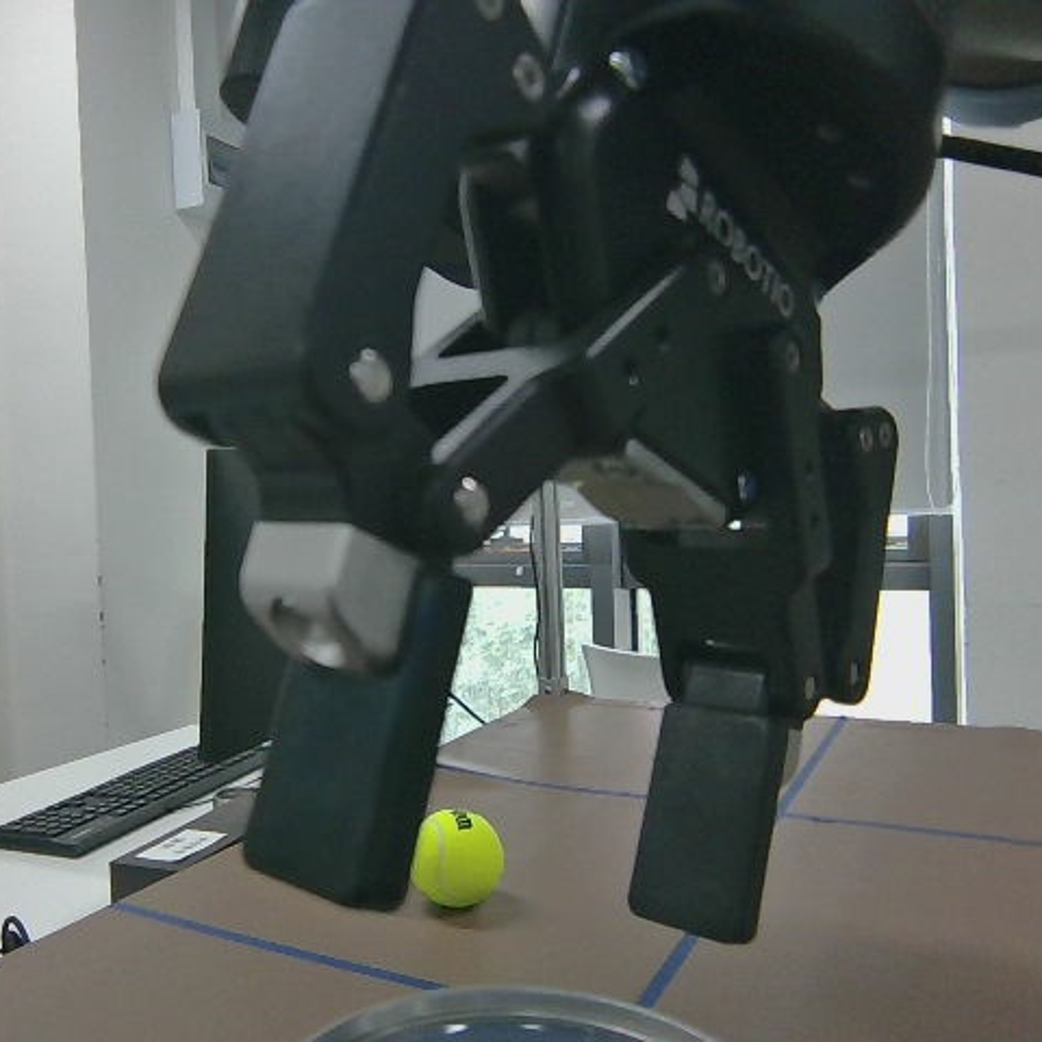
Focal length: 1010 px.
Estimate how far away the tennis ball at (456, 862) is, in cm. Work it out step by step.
True size ≈ 6.5 cm
Edge pixels: (456, 810), (456, 906)
Size in pixels = 906 − 810 = 96 px
Depth = focal length × true size / size in pixels = 1010 × 6.5 / 96 = 68.4 cm
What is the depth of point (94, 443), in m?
2.291
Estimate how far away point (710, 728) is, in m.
0.183
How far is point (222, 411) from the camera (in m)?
0.109
